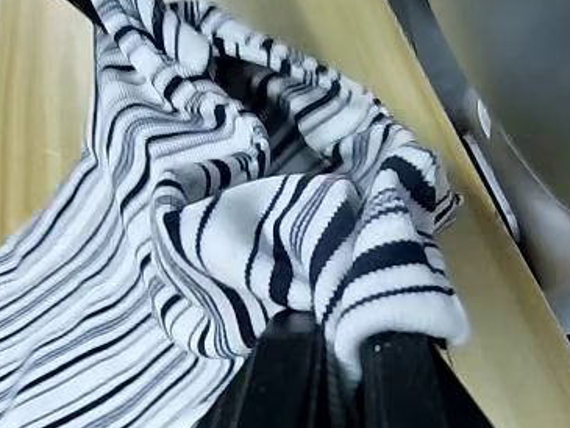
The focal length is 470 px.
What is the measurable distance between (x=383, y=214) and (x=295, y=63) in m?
0.09

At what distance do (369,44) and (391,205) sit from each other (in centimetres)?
18.4

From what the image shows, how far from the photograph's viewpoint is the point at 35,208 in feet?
0.86

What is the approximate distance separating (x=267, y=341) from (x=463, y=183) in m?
0.14

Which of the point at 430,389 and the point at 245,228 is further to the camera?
the point at 245,228

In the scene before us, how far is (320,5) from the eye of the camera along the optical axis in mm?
278

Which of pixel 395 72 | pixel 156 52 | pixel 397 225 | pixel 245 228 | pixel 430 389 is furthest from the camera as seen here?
pixel 395 72

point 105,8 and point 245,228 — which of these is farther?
point 105,8

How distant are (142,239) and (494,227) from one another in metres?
0.13

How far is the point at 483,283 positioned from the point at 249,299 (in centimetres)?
9.4

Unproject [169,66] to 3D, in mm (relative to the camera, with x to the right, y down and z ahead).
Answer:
(-34, -44, 160)

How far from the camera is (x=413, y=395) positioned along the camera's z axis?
59 mm

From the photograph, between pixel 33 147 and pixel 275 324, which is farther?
pixel 33 147

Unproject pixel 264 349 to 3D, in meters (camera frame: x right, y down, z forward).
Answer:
(-0.003, 0.020, 0.071)

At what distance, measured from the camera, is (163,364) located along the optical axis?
170mm

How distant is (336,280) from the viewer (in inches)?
3.54

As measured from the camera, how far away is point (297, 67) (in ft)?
0.53

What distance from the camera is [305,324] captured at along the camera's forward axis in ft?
0.25

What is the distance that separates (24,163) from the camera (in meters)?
0.28

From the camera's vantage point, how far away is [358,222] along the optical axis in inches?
3.73

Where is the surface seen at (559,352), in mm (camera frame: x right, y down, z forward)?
(93, 46, 144)

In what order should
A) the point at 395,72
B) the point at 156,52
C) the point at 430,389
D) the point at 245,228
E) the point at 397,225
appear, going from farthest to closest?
the point at 395,72 → the point at 156,52 → the point at 245,228 → the point at 397,225 → the point at 430,389
